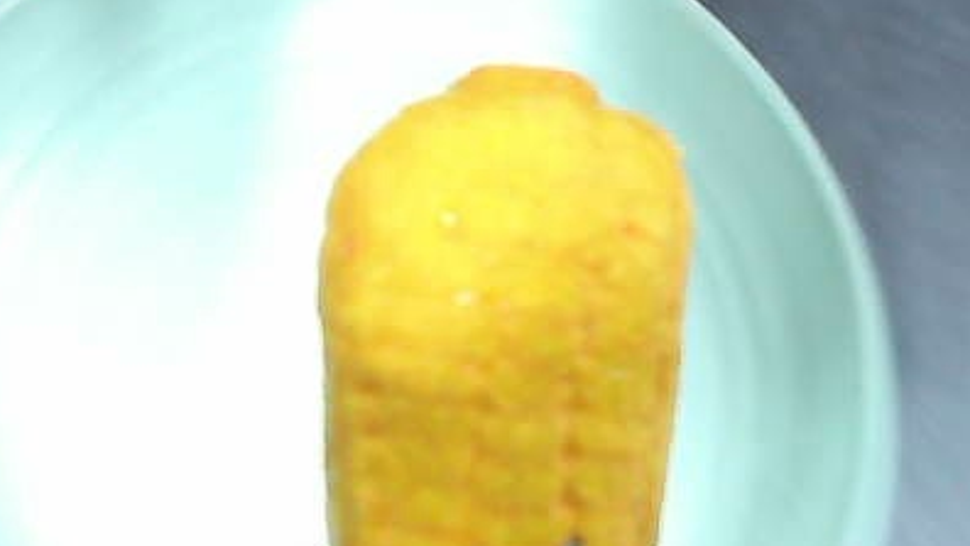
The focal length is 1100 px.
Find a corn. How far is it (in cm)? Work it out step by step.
Location: (505, 486)
Opposite edges: (329, 509), (660, 509)
Size in the image = 660 - 329 = 331 px
Real size ≈ 3.0 cm
Depth = focal length × real size / size in the image = 1100 × 3.0 / 331 = 10.0 cm
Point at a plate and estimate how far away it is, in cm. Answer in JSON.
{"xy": [33, 392], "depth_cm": 22.3}
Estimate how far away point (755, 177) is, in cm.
21.2
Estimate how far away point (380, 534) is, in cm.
9.4
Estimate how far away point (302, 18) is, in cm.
20.9
